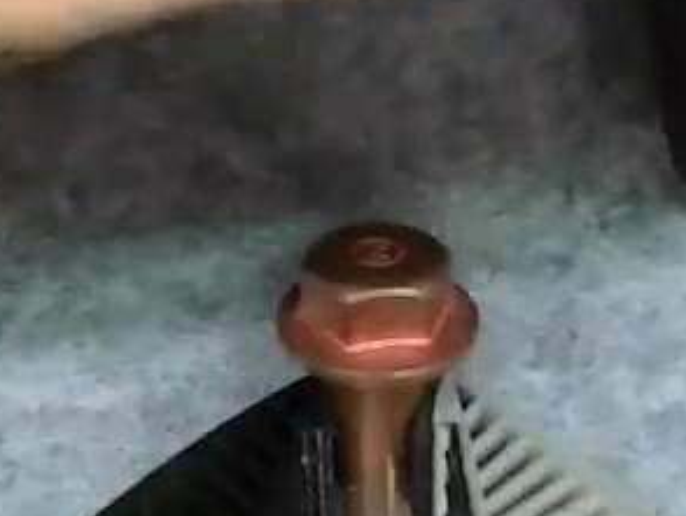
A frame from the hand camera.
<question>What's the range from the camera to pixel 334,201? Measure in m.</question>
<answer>~0.114 meters.</answer>
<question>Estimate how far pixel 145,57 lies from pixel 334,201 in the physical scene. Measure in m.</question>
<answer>~0.025 meters.</answer>
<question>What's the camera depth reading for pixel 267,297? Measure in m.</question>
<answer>~0.119 meters.</answer>
